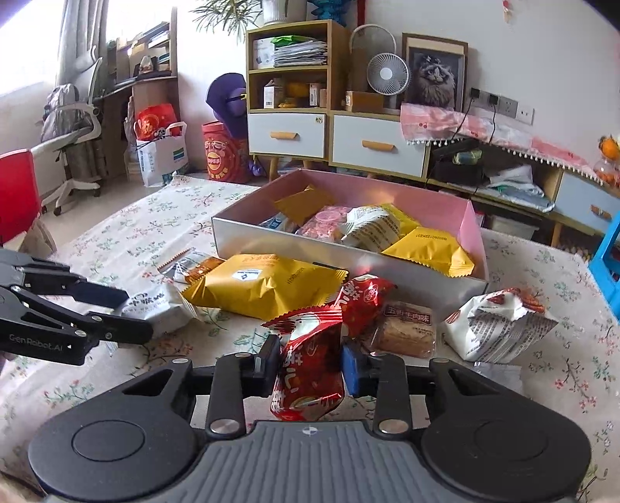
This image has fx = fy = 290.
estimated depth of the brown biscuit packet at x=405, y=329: 0.183 meters
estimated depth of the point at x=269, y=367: 0.099 meters
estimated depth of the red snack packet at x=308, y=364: 0.116 meters
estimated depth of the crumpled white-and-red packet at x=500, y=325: 0.152 meters
